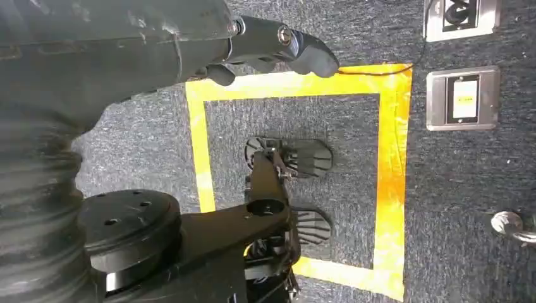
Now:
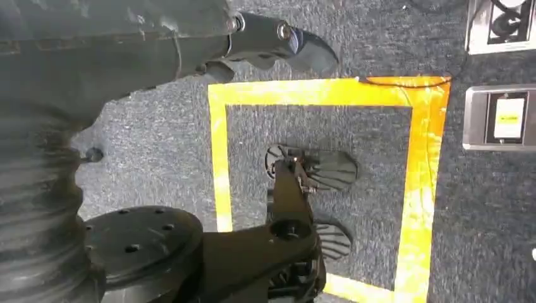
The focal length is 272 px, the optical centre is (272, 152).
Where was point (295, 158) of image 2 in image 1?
[273, 149]
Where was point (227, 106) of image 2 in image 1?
[205, 102]
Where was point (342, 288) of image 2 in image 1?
[324, 271]
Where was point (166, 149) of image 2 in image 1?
[147, 149]
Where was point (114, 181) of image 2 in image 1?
[95, 184]
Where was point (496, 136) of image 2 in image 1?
[455, 116]
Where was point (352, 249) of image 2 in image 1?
[332, 233]
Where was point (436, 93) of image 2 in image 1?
[400, 79]
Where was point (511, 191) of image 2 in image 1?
[471, 166]
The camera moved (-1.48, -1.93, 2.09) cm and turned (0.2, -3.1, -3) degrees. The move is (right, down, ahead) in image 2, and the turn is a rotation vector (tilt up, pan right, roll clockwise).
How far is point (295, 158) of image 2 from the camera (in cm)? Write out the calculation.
Match in image 1: (273, 149)
Lens distortion: small
Without the rotation = (273, 149) rotated by (-0.2, 3.1, 3) degrees = (288, 150)
Shift in y = 150 - 158 = -8 px, too small to triangulate
Estimated depth: about 61.0 cm
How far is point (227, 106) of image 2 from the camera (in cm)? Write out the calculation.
Match in image 1: (205, 102)
Lens distortion: small
Without the rotation = (205, 102) rotated by (-0.2, 3.1, 3) degrees = (223, 101)
Shift in y = 101 - 106 = -5 px, too small to triangulate
Estimated depth: about 72.8 cm
